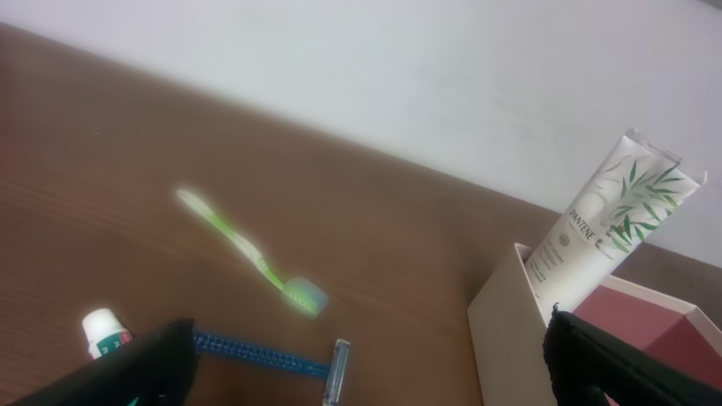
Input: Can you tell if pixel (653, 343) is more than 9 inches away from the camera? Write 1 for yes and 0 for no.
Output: 1
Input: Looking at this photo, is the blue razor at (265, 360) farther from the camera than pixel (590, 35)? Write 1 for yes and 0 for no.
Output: 0
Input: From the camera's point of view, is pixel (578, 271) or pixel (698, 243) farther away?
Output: pixel (698, 243)
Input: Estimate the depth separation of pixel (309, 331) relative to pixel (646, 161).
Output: 2.0 inches
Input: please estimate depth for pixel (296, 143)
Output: 21.0 inches
